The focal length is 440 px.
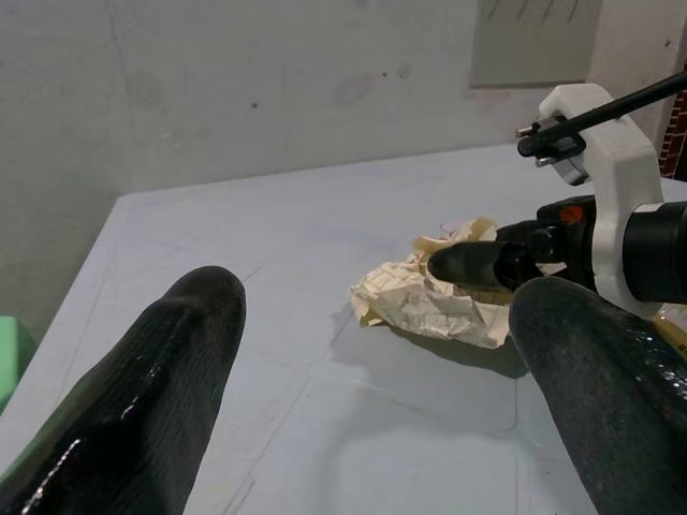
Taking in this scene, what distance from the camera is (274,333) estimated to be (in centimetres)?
30.2

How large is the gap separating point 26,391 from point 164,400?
263mm

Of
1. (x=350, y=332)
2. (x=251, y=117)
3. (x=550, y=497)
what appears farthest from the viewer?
(x=251, y=117)

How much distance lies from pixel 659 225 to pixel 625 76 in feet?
3.19

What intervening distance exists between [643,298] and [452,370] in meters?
0.11

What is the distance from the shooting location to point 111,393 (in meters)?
0.06

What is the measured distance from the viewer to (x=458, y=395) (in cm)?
24.3

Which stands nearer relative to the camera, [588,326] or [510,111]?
[588,326]

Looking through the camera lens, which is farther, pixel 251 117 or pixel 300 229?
pixel 251 117

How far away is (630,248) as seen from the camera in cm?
19.1

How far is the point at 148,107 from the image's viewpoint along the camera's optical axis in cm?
67.8

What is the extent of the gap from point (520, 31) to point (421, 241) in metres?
0.74

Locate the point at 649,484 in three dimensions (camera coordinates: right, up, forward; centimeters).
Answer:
(4.3, -3.2, 6.2)

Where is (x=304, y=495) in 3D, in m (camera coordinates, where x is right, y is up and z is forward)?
(-0.019, -0.104, 0.190)

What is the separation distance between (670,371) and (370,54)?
86.8cm

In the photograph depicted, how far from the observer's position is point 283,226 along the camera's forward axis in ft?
1.65

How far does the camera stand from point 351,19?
81.3 centimetres

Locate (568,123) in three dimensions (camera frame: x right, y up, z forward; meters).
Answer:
(0.096, 0.058, 0.189)

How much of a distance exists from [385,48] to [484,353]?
2.376 feet

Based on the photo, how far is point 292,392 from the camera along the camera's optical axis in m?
0.25

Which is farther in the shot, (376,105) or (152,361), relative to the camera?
(376,105)

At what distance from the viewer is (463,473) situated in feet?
0.65

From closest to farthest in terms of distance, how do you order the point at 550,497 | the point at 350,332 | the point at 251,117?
the point at 550,497
the point at 350,332
the point at 251,117
